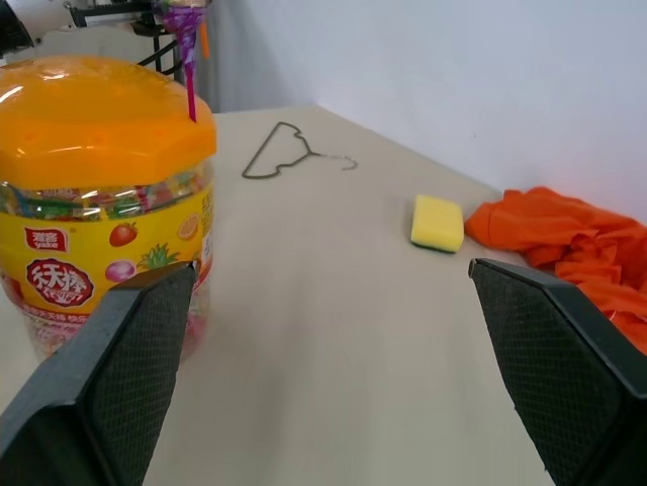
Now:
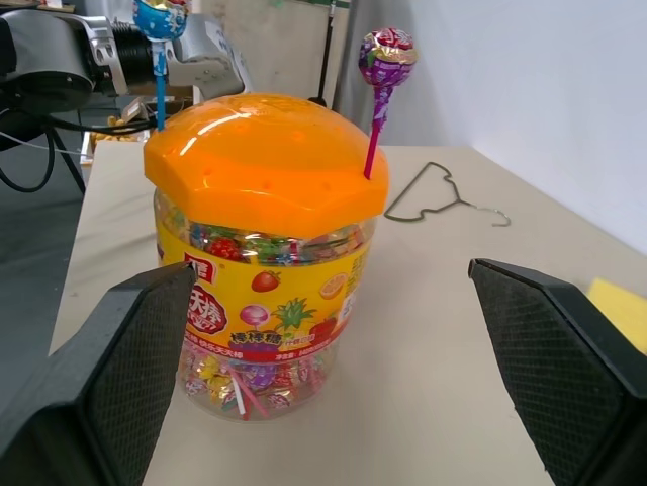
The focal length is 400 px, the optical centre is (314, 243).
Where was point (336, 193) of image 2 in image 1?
[168, 138]
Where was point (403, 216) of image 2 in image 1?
[260, 173]
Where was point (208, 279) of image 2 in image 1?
[61, 248]
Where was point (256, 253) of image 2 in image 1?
[104, 209]
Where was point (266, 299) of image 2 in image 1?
[128, 252]
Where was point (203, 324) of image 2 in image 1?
[68, 298]
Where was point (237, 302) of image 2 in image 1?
[99, 263]
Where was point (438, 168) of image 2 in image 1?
[287, 127]
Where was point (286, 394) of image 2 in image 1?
hidden
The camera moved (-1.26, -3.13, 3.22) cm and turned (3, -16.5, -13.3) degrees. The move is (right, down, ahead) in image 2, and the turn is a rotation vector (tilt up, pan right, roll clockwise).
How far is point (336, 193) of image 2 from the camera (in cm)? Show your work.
Same point in image 1: (168, 138)
Lens distortion: small
Without the rotation = (168, 138) rotated by (-3, 16.5, 13.3) degrees = (313, 149)
Shift in y = 149 − 193 = -44 px
Pixels from centre = 149 − 243 = -94 px
Depth = (focal length × move down − pixels from centre × move ahead) / shift = (400 × (-3.13) − (-94) × 3.22) / (-44) = (-1252 − (-302.68)) / (-44) = -949.32 / (-44) = 21.6 cm
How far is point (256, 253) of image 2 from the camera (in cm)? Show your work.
Same point in image 1: (104, 209)
Lens distortion: small
Without the rotation = (104, 209) rotated by (-3, 16.5, 13.3) degrees = (244, 202)
Shift in y = 202 − 253 = -51 px
Pixels from centre = 202 − 243 = -41 px
Depth = (focal length × move down − pixels from centre × move ahead) / shift = (400 × (-3.13) − (-41) × 3.22) / (-51) = (-1252 − (-132.02)) / (-51) = -1119.98 / (-51) = 22.0 cm
